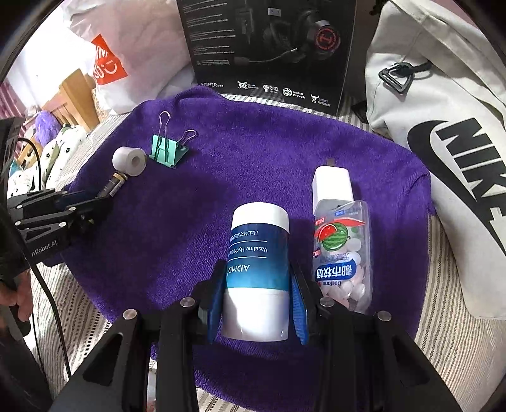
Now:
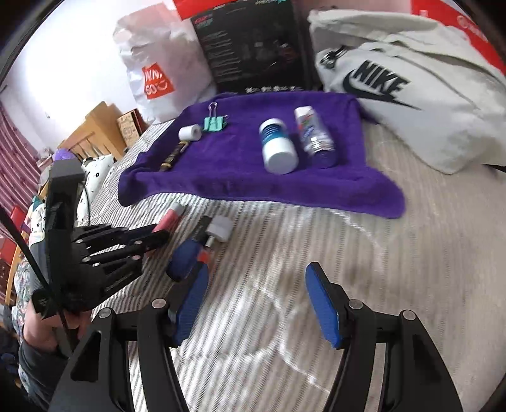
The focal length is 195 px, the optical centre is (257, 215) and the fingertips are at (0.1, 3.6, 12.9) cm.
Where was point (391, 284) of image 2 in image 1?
out of view
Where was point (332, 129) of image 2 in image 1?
[374, 231]
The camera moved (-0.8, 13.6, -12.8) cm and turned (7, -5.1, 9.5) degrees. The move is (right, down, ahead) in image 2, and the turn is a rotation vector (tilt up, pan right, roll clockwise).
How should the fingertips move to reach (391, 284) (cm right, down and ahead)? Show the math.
Same point in image 1: out of view, so can't triangulate
Depth by eye ~ 13.6 cm
Right of the camera ~ 12.0 cm
Down from the camera ~ 6.1 cm
From the fingertips = (right, down, depth) - fingertips = (12.0, 6.1, 13.6) - (0.1, 3.6, 12.9) = (11.9, 2.5, 0.7) cm
Would closing now pinch that exact spot? no
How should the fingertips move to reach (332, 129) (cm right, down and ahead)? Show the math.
Same point in image 1: (374, 231)
Lens distortion: too large to triangulate
Depth by eye ~ 25.0 cm
Right of the camera ~ 11.0 cm
Down from the camera ~ -12.6 cm
From the fingertips = (right, down, depth) - fingertips = (11.0, -12.6, 25.0) - (0.1, 3.6, 12.9) = (10.9, -16.2, 12.1) cm
Would closing now pinch that exact spot? no
